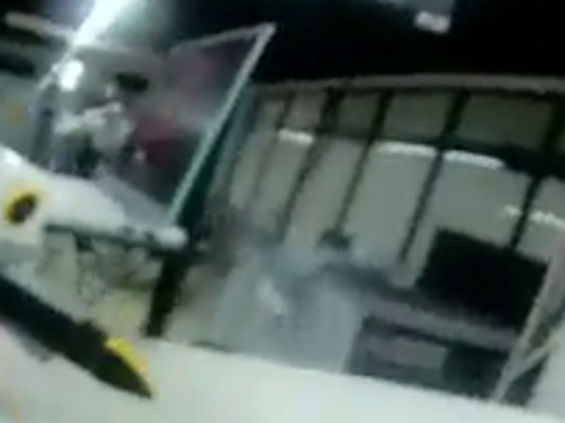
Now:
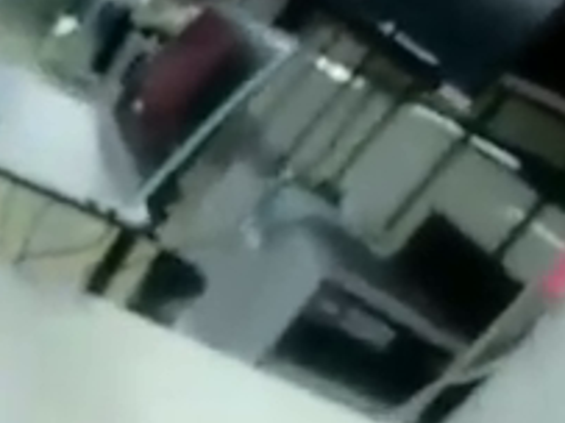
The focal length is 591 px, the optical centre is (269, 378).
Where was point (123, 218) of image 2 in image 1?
[161, 240]
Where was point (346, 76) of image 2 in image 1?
[311, 139]
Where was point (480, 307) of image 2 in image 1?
[515, 302]
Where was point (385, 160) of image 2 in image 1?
[376, 198]
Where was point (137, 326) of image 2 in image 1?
[209, 354]
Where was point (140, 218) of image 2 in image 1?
[177, 239]
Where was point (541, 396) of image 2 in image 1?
out of view
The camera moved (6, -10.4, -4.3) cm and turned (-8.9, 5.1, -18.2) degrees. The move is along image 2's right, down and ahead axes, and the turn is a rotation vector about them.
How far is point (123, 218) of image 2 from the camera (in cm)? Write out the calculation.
In image 1: (161, 240)
Lens distortion: too large to triangulate
Depth by eye ~ 60.8 cm
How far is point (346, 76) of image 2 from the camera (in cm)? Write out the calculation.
In image 1: (311, 139)
Lens distortion: too large to triangulate
Depth by eye ~ 525.3 cm
